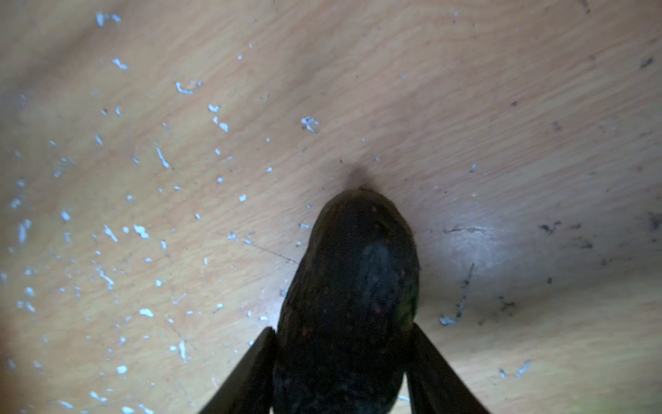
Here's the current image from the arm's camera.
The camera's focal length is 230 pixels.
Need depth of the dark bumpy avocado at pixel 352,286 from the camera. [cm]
7.2
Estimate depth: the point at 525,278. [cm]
10.3
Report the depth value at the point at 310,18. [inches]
4.4
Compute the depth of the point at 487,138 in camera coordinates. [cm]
10.1
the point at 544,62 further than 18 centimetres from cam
no
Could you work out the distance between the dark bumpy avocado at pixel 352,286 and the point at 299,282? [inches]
0.8
